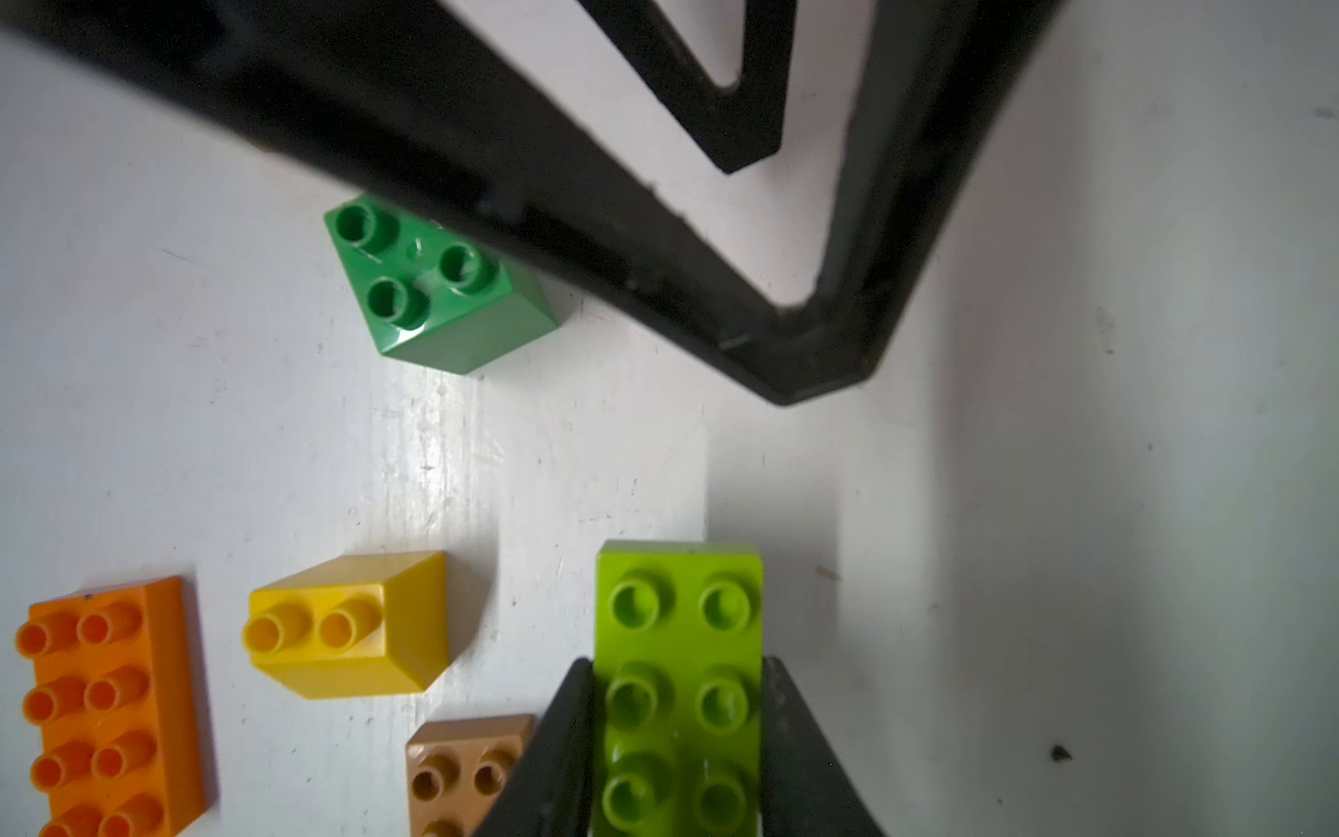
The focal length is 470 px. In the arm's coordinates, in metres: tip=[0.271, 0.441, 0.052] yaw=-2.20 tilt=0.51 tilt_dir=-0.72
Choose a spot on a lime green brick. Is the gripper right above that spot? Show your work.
Lime green brick: at (677, 615)
Going straight down, the gripper lands at: (673, 681)
Offset right in the image ≈ 0.000 m
Offset up in the image ≈ 0.017 m
Image right, in the arm's axes = (cos(yaw), sin(yaw)) = (cos(-2.20), sin(-2.20)) = (-0.589, -0.808)
Image up, in the arm's axes = (-sin(yaw), cos(yaw)) = (0.808, -0.589)
Move = offset right · image right + offset up · image up = 0.000 · (-0.589, -0.808) + 0.017 · (0.808, -0.589) = (0.014, -0.010) m
New position = tip + move = (0.271, 0.441) + (0.014, -0.010) = (0.285, 0.431) m
Distance to move = √(0.014² + (-0.010)²) = 0.017 m
Lined up (within 0.02 m)? 0.017 < 0.02, so yes
